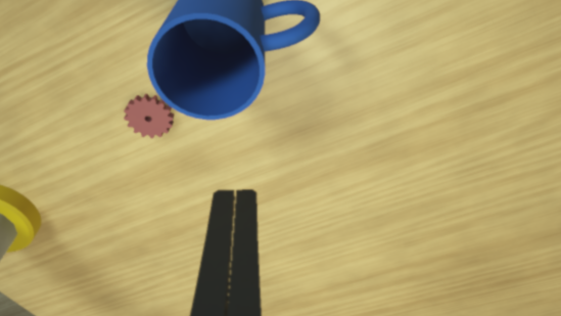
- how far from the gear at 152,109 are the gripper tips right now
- I'd put it at 22.4 cm.
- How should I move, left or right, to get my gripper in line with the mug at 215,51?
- I'd say left.
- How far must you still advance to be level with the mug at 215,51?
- Approx. 19.0 cm.
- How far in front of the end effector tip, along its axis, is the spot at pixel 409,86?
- Around 19.2 cm forward.
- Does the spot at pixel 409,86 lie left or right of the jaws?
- Right!
